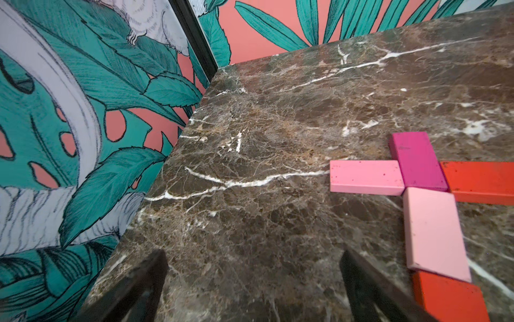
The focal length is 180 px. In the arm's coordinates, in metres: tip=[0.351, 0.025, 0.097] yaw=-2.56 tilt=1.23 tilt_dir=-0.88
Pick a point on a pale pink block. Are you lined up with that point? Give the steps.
Pale pink block: at (434, 243)
Where the gripper would land, going straight down: (280, 286)
Error right in the picture: about 0.118 m
Error up in the picture: about 0.018 m
Picture right, in the arm's axes = (cos(yaw), sin(yaw)) = (cos(-2.56), sin(-2.56)) = (-0.836, -0.549)
Picture up, in the arm's axes = (-sin(yaw), cos(yaw)) = (0.549, -0.836)
Move = error right * picture right + error up * picture up = 0.118 * (-0.836, -0.549) + 0.018 * (0.549, -0.836) = (-0.089, -0.080) m
Goal = tip + move = (0.351, 0.025) + (-0.089, -0.080) = (0.262, -0.055) m
Distance to move = sqrt((-0.089)^2 + (-0.080)^2) = 0.120 m
Lined up (within 0.02 m)? 0.120 >= 0.02, so no
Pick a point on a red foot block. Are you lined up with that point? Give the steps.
Red foot block: at (450, 299)
Where the gripper would land, going straight down: (280, 286)
Error right in the picture: about 0.111 m
Error up in the picture: about -0.012 m
Picture right, in the arm's axes = (cos(yaw), sin(yaw)) = (cos(-2.56), sin(-2.56)) = (-0.836, -0.549)
Picture up, in the arm's axes = (-sin(yaw), cos(yaw)) = (0.549, -0.836)
Move = error right * picture right + error up * picture up = 0.111 * (-0.836, -0.549) + (-0.012) * (0.549, -0.836) = (-0.099, -0.051) m
Goal = tip + move = (0.351, 0.025) + (-0.099, -0.051) = (0.252, -0.026) m
Distance to move = sqrt((-0.099)^2 + (-0.051)^2) = 0.111 m
Lined up (within 0.02 m)? 0.111 >= 0.02, so no
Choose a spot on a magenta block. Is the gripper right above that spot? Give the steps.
Magenta block: at (413, 152)
Where the gripper would land, going straight down: (280, 286)
Error right in the picture: about 0.144 m
Error up in the picture: about 0.093 m
Picture right, in the arm's axes = (cos(yaw), sin(yaw)) = (cos(-2.56), sin(-2.56)) = (-0.836, -0.549)
Picture up, in the arm's axes = (-sin(yaw), cos(yaw)) = (0.549, -0.836)
Move = error right * picture right + error up * picture up = 0.144 * (-0.836, -0.549) + 0.093 * (0.549, -0.836) = (-0.069, -0.157) m
Goal = tip + move = (0.351, 0.025) + (-0.069, -0.157) = (0.282, -0.132) m
Distance to move = sqrt((-0.069)^2 + (-0.157)^2) = 0.171 m
Lined up (within 0.02 m)? 0.171 >= 0.02, so no
